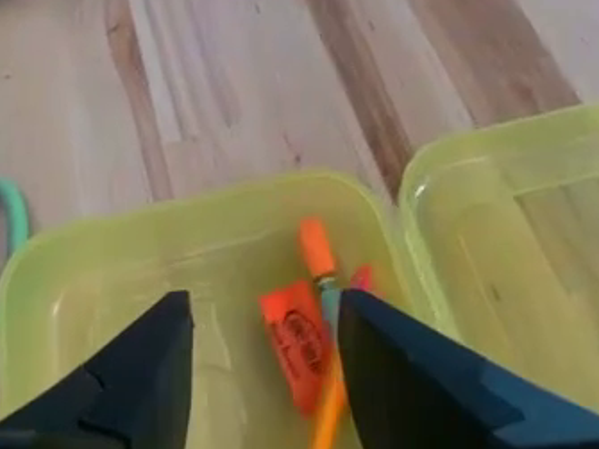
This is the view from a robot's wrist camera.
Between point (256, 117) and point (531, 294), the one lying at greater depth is point (256, 117).
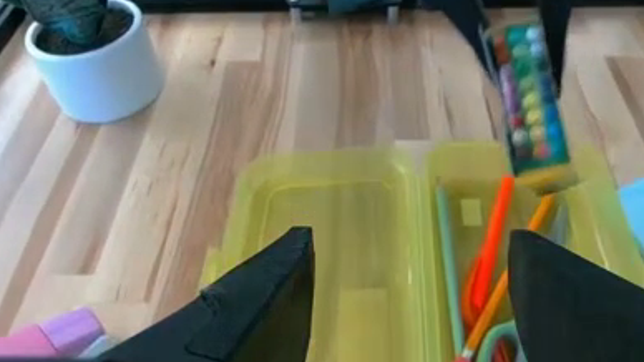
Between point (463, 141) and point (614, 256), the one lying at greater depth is point (463, 141).
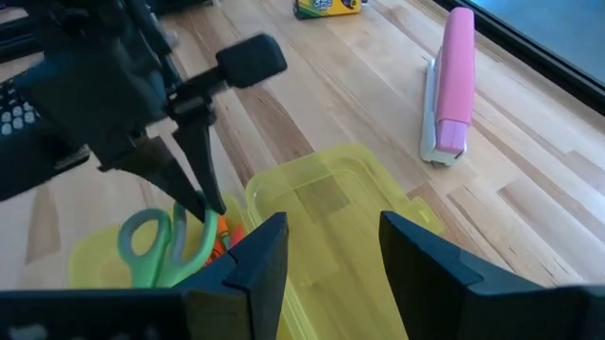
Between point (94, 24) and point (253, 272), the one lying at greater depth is point (94, 24).
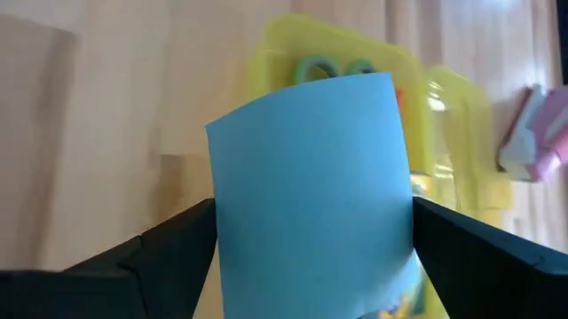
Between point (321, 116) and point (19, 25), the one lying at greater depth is point (19, 25).
